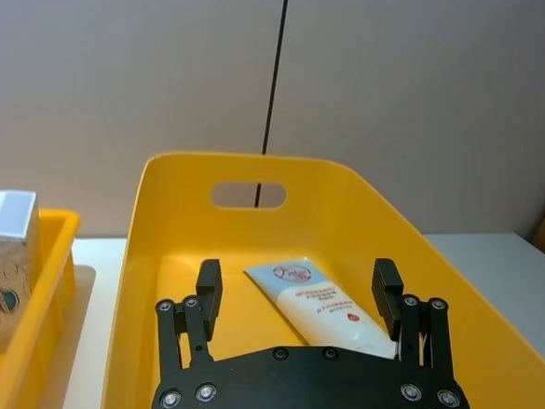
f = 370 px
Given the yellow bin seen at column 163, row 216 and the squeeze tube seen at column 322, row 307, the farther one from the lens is the yellow bin.
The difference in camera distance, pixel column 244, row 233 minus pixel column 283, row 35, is 0.053 m.
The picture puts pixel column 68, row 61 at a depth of 0.316 m.
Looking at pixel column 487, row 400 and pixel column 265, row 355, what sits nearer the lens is pixel column 265, row 355.
